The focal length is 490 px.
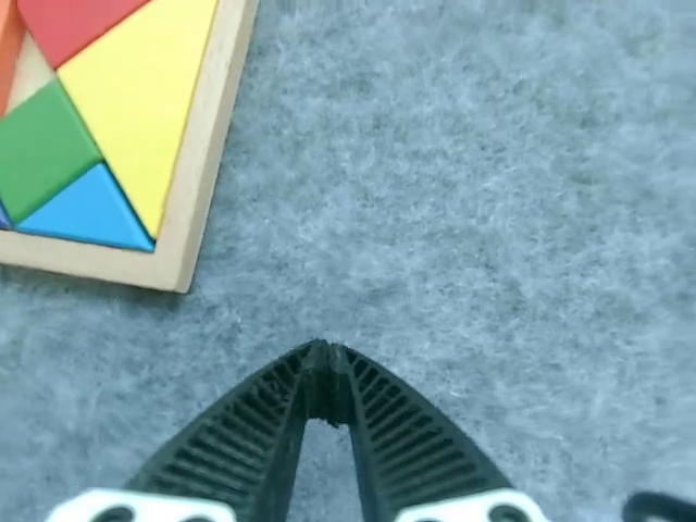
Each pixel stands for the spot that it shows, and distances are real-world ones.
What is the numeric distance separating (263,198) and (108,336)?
0.064 metres

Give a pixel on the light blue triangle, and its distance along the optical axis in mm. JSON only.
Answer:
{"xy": [82, 212], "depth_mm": 149}

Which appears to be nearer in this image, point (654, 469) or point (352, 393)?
point (352, 393)

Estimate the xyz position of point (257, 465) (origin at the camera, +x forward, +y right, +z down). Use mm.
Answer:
(85, -18, 35)

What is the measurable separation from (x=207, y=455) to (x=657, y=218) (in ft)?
0.416

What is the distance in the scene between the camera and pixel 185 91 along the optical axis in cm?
15.1

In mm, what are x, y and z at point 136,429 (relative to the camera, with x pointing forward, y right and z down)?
(146, -66, 49)

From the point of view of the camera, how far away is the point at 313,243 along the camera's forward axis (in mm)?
147

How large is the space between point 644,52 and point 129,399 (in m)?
0.182

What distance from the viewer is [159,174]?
0.482ft

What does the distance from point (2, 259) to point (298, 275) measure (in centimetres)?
9.2

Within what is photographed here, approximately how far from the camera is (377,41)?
15.5 centimetres

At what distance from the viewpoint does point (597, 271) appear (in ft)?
0.442

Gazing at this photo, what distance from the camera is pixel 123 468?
144 mm

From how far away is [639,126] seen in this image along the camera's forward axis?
139mm

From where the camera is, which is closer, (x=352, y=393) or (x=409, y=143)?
(x=352, y=393)

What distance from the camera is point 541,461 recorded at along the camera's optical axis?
0.129 m

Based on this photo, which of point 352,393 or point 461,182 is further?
point 461,182
